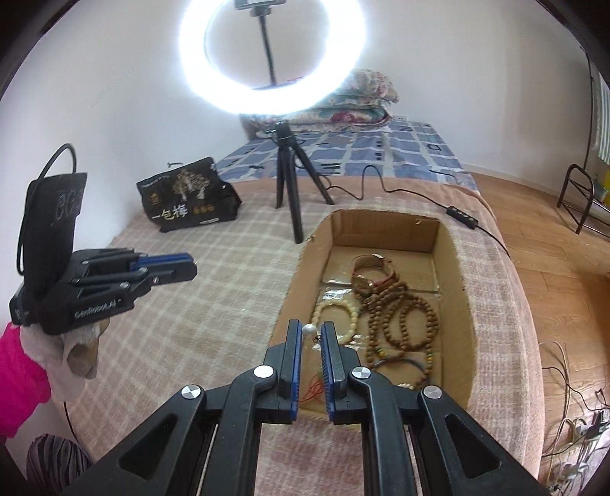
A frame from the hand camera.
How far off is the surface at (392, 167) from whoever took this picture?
61.4 cm

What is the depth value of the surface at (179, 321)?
29.9 cm

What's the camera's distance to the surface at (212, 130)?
87.8 cm

